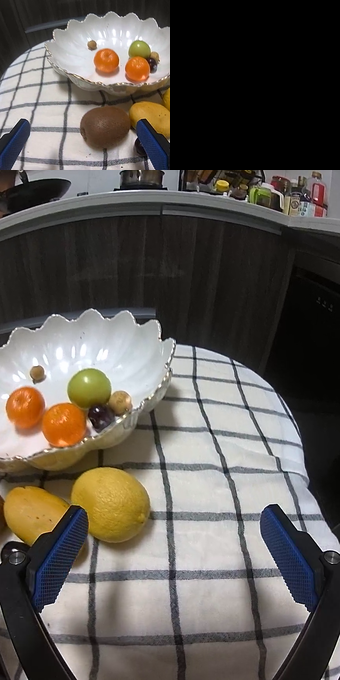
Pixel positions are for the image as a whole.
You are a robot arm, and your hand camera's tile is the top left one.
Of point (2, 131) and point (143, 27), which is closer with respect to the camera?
point (2, 131)

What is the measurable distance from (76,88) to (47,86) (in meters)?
0.06

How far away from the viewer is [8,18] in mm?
642

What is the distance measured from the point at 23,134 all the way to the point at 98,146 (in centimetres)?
9.0

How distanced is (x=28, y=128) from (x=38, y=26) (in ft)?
2.54

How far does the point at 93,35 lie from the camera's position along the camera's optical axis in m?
0.34

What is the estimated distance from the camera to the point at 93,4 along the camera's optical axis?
0.63 m

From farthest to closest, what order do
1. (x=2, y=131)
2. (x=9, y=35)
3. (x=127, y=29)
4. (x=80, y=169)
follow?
(x=9, y=35) → (x=127, y=29) → (x=2, y=131) → (x=80, y=169)

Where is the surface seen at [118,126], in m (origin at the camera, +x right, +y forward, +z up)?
(0.039, 0.142, -0.048)

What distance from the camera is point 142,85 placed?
159mm

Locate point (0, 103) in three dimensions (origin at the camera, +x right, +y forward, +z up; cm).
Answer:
(-18.4, 23.8, -4.2)

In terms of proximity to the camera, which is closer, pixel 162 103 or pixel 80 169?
pixel 80 169

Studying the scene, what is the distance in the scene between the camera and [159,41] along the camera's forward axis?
0.27 m

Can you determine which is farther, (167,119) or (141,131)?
(167,119)

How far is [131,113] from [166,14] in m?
0.84

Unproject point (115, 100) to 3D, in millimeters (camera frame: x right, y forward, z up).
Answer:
(52, 216, -26)

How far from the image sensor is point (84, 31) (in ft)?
1.10

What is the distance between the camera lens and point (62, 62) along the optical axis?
0.25 metres

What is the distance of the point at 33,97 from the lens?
0.24 metres

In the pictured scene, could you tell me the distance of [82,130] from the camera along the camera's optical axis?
0.15m

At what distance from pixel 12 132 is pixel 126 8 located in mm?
801

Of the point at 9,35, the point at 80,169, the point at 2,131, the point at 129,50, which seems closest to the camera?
the point at 80,169

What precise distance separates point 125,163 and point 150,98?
0.395 feet
